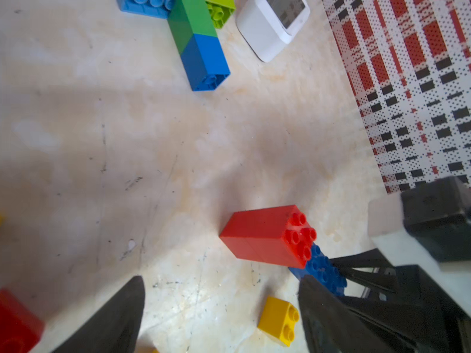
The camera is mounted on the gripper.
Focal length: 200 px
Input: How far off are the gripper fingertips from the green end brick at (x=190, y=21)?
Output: 211 mm
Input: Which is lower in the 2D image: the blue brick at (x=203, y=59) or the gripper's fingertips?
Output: the gripper's fingertips
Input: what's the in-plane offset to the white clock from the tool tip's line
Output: 64 mm right / 138 mm up
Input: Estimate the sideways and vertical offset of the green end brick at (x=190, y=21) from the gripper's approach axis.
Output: 30 mm left / 125 mm up
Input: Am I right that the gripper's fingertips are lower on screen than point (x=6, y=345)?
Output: no
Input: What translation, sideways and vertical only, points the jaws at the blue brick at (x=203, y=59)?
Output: 16 mm left / 94 mm up
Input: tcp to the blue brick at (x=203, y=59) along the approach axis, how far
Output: 153 mm
